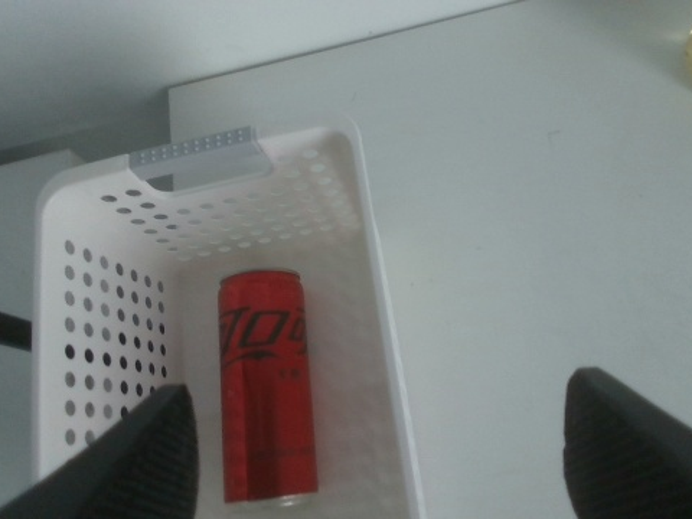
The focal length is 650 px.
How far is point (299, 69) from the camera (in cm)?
53.3
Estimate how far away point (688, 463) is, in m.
0.08
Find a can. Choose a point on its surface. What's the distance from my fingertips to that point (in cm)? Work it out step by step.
Where the fingertips would meet: at (390, 419), depth ~ 11.9 cm
Can: at (265, 384), depth ~ 39.0 cm
Forward = object depth - fingertip depth = 39.0 - 11.9 = 27.1 cm
Right of the fingertips ~ -6.6 cm
Down from the fingertips ~ 4.4 cm
Distance = sqrt(forward**2 + right**2 + down**2) = sqrt(27.1**2 + (-6.6)**2 + 4.4**2) = 28.2 cm
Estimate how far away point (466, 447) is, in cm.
41.0
